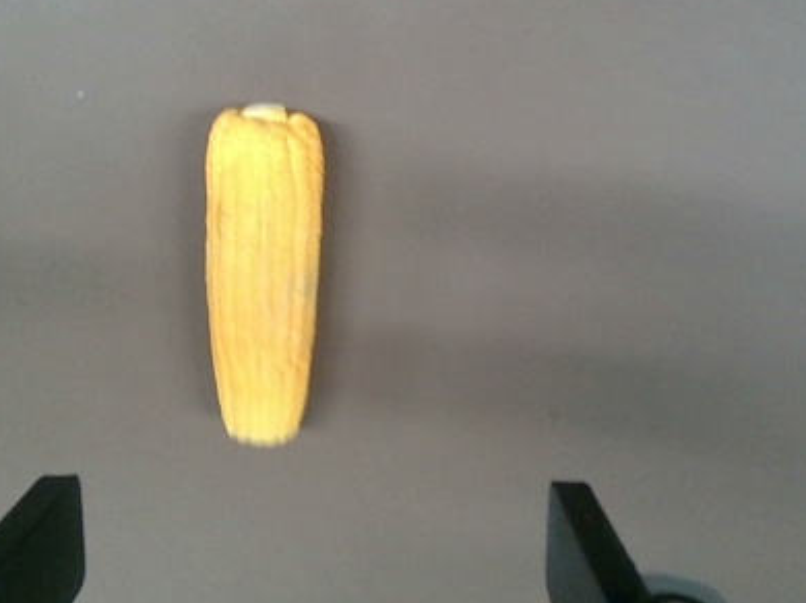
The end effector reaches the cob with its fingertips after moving 3 centimeters left, 1 centimeter up and 19 centimeters forward.
